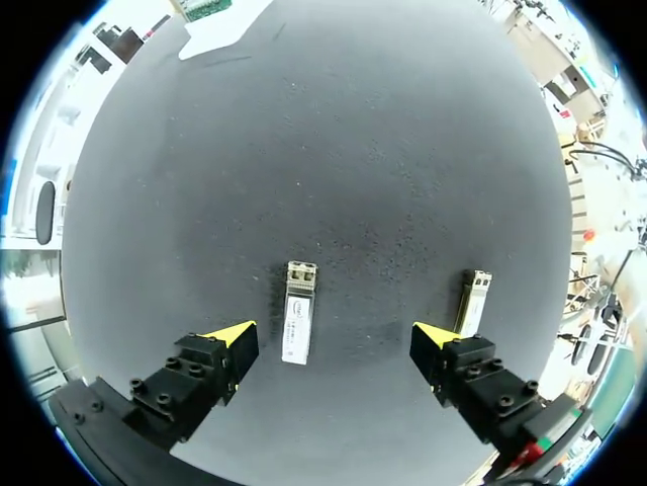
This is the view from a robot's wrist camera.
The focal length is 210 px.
Input: Where along the depth axis is pixel (x=267, y=342), counting from the camera, in millimetres?
Output: Approximately 106 mm.
Input: Distance of pixel (x=253, y=119) from the lens, in millimetres?
Output: Approximately 111 mm.
Input: Which is the more distant of pixel (x=228, y=343) and the spare module located at (x=472, y=302)?
Output: The spare module located at (x=472, y=302).
Input: If you measured straight from pixel (x=267, y=342) to the spare module located at (x=472, y=302) with a ruler, what would you get, in millimetres?
Output: Approximately 118 mm.
Input: Range to pixel (x=200, y=383), in millimetres?
Output: Approximately 47 mm.
Input: i need the depth for pixel (x=244, y=119)
(in millimetres)
Output: Approximately 111 mm.
Input: If I'm looking through this camera, how far away is pixel (x=229, y=186), in millimetres?
Output: Approximately 109 mm.
Input: Estimate how far from the lens pixel (x=288, y=326) is. (in millimetres)
Output: Approximately 102 mm.
